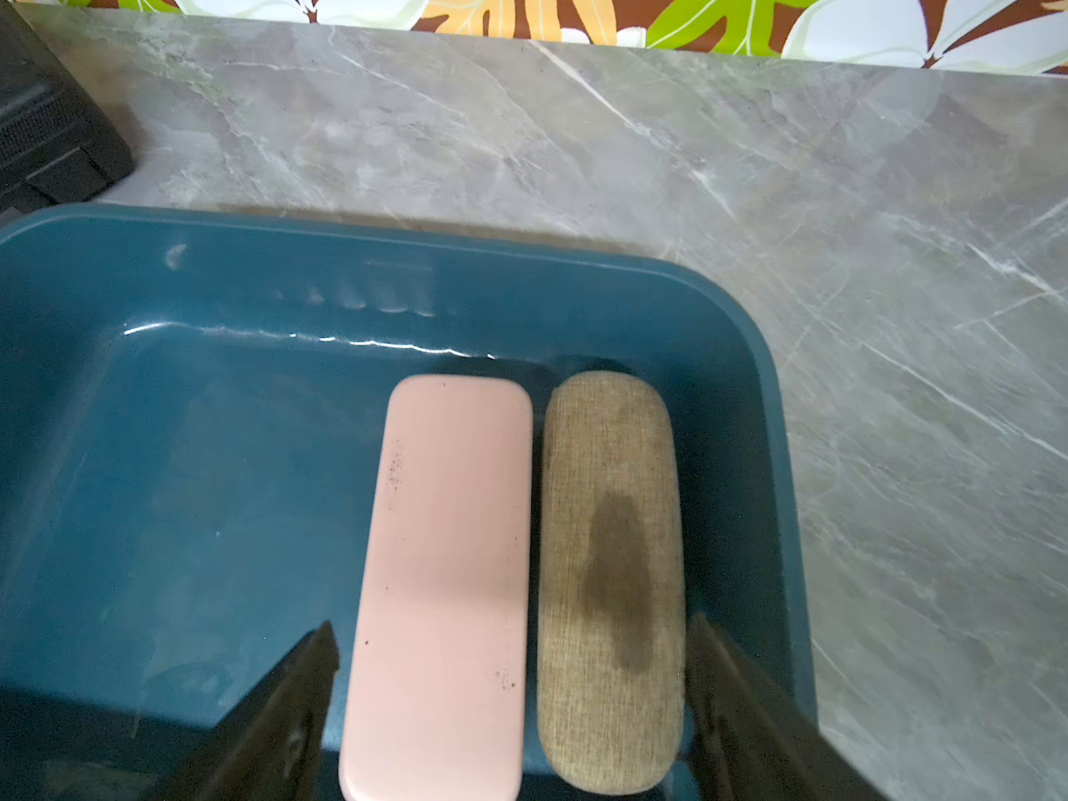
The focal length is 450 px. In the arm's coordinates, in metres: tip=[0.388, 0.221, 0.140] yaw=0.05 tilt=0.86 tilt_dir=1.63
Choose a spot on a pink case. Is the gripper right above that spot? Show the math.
Pink case: pixel (433, 721)
Going straight down, the gripper lands at: (504, 631)
Error right in the picture ≈ -0.027 m
Error up in the picture ≈ -0.030 m
Picture right, in the arm's axes = (cos(yaw), sin(yaw)) = (cos(0.05), sin(0.05)) = (0.999, 0.050)
Picture up, in the arm's axes = (-sin(yaw), cos(yaw)) = (-0.050, 0.999)
Move = error right × picture right + error up × picture up = -0.027 × (0.999, 0.050) + (-0.030) × (-0.050, 0.999) = (-0.025, -0.031) m
New position = tip + move = (0.388, 0.221) + (-0.025, -0.031) = (0.363, 0.190) m
Length of the move = √((-0.025)² + (-0.031)²) = 0.040 m
Lined up (within 0.02 m)? 0.040 ≥ 0.02, so no
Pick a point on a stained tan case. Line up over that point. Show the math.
Stained tan case: pixel (611, 579)
Going straight down, the gripper lands at: (504, 631)
Error right in the picture ≈ 0.044 m
Error up in the picture ≈ 0.018 m
Picture right, in the arm's axes = (cos(yaw), sin(yaw)) = (cos(0.05), sin(0.05)) = (0.999, 0.050)
Picture up, in the arm's axes = (-sin(yaw), cos(yaw)) = (-0.050, 0.999)
Move = error right × picture right + error up × picture up = 0.044 × (0.999, 0.050) + 0.018 × (-0.050, 0.999) = (0.043, 0.020) m
New position = tip + move = (0.388, 0.221) + (0.043, 0.020) = (0.431, 0.241) m
Length of the move = √(0.043² + 0.020²) = 0.047 m
Already lined up (within 0.02 m)? 0.047 ≥ 0.02, so no
